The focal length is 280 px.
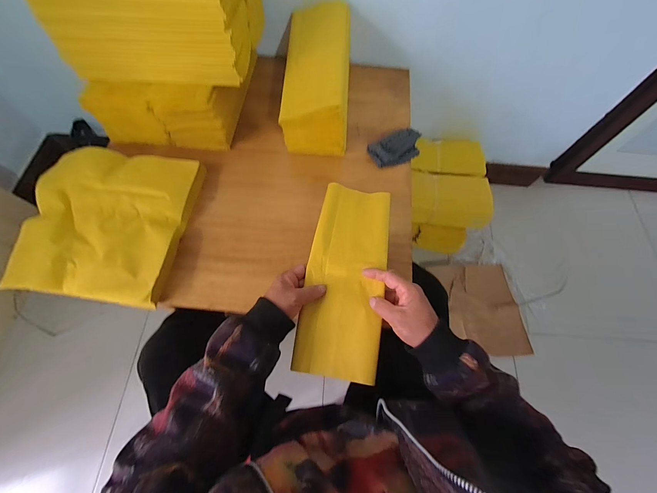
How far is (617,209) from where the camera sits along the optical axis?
111.3cm

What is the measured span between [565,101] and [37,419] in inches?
76.58

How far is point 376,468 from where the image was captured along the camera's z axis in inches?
10.72

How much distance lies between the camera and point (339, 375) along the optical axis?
0.37 metres

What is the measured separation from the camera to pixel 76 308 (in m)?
0.90

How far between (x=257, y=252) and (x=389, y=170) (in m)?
0.32

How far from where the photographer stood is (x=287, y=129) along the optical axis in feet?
1.83

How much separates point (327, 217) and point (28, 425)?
1.20 meters

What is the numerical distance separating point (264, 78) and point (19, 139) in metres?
0.95

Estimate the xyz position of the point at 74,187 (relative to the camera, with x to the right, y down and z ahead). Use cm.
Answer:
(-46.7, -10.8, 52.3)

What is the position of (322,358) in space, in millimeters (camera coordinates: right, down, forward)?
(-9, 152, 386)

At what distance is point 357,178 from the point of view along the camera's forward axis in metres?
0.60

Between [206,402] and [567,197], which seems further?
[567,197]

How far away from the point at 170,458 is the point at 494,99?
4.287ft

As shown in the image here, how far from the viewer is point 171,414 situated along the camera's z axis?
30.3cm

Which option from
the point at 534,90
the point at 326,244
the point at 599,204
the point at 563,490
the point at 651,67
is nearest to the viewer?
the point at 563,490

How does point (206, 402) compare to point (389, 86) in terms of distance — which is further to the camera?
point (389, 86)

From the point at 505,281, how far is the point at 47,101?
68.99 inches

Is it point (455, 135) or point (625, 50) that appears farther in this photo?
point (455, 135)

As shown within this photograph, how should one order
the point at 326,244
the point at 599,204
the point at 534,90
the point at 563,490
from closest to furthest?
the point at 563,490 → the point at 326,244 → the point at 534,90 → the point at 599,204

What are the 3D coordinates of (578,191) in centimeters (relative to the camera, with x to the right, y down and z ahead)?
(99.7, -22.1, 113.7)

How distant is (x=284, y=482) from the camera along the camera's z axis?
0.26m

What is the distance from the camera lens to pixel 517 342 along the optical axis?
87.5 cm
